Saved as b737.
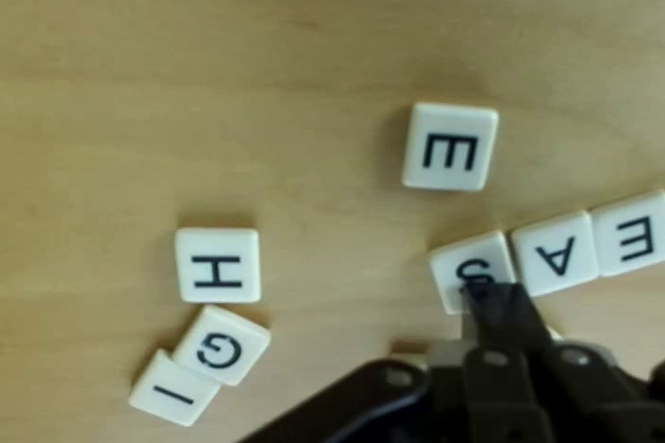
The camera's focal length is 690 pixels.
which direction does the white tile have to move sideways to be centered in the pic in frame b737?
Left.
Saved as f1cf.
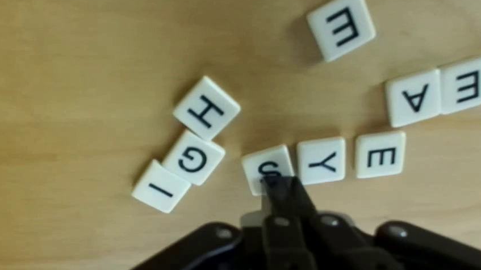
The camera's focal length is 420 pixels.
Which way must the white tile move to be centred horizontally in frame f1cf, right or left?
Left.
